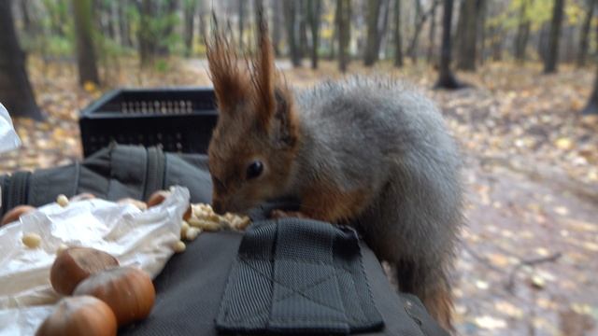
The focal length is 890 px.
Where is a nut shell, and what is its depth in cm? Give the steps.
Position in the image: (121, 292)
Endpoints: (83, 280), (153, 301)
Apparent span = sqrt((153 - 83)^2 + (301 - 280)^2) = 73 px
Physical span: about 2.0 cm
Distance = focal length * physical span / apparent span = 890 * 2.0 / 73 = 24.4 cm
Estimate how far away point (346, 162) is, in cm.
33.9
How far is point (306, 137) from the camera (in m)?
0.335
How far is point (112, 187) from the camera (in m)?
0.355
